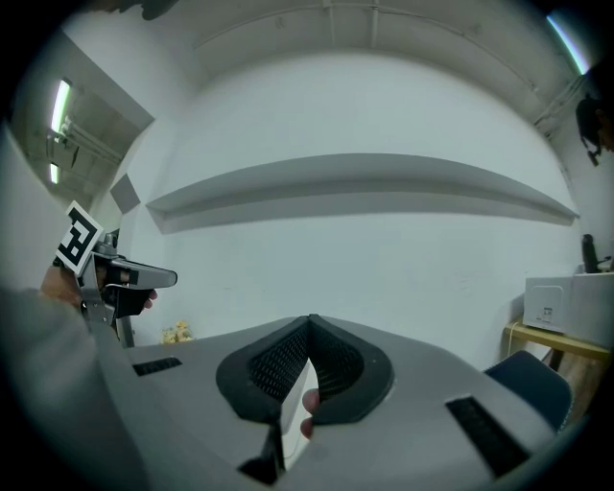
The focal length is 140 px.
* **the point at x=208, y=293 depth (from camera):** 0.570 metres
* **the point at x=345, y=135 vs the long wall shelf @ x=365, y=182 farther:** The long wall shelf @ x=365, y=182
